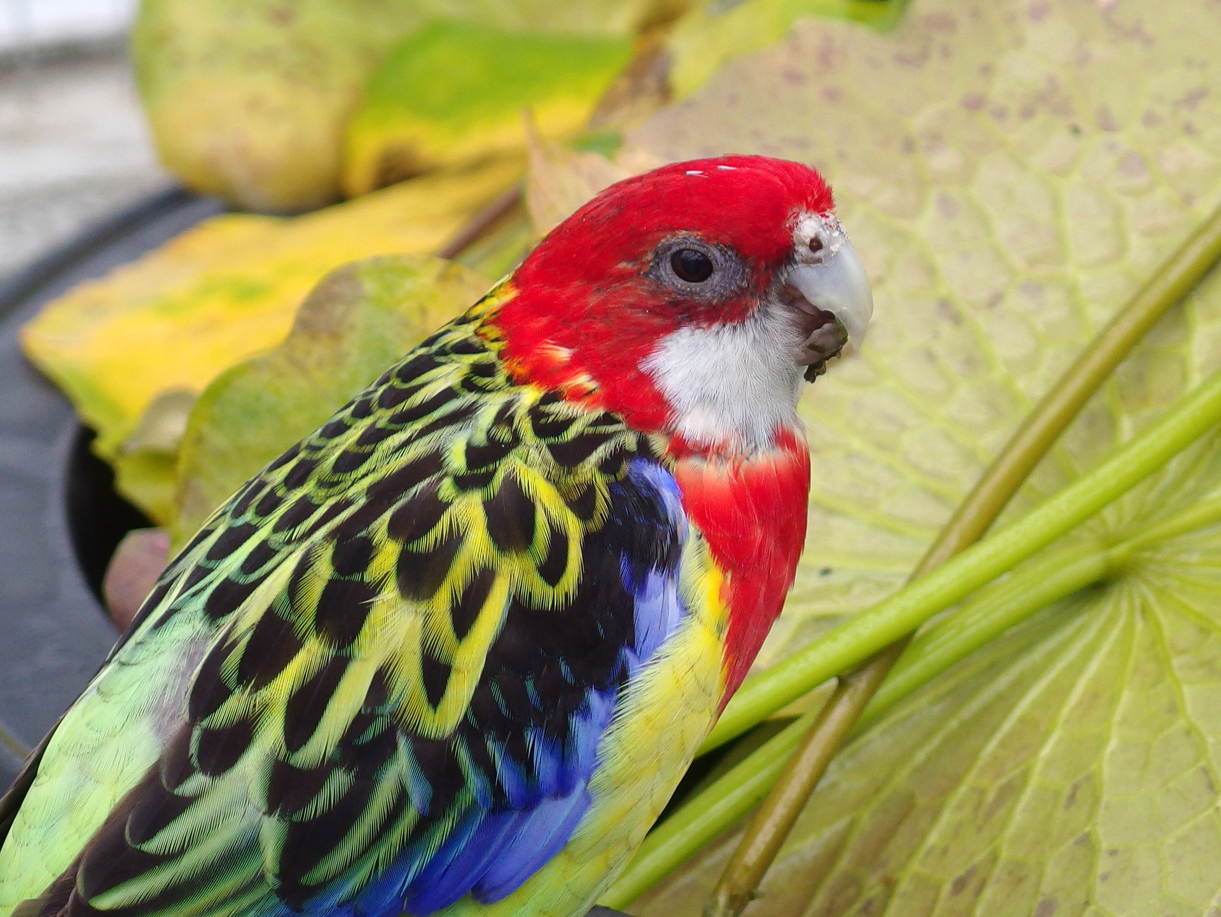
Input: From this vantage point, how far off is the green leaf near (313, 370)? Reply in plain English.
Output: The distance between the lens and the green leaf near (313, 370) is 22.4 centimeters.
